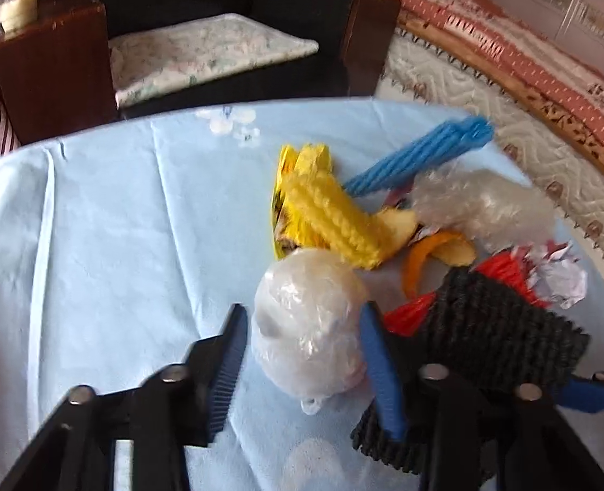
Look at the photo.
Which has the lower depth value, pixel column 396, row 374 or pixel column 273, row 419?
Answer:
pixel column 396, row 374
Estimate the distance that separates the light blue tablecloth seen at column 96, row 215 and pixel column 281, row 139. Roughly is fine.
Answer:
approximately 0.16 m
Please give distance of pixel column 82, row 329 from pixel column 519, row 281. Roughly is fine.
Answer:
approximately 0.22 m
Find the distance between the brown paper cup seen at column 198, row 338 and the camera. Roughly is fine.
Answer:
I can't see the brown paper cup here.
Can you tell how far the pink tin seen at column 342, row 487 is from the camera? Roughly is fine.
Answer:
I can't see the pink tin here.
